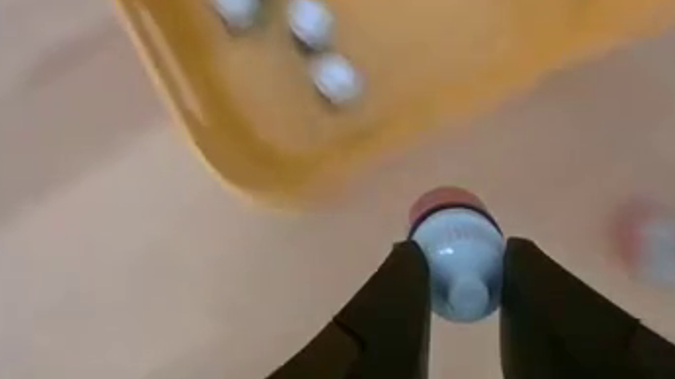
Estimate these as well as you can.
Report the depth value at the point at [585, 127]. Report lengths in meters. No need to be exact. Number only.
0.31
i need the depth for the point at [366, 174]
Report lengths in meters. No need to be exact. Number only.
0.30
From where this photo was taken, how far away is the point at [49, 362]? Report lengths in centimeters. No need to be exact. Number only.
30
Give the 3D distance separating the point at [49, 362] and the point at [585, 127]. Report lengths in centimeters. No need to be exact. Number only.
28
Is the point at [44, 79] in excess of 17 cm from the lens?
yes
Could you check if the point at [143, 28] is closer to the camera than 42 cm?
yes
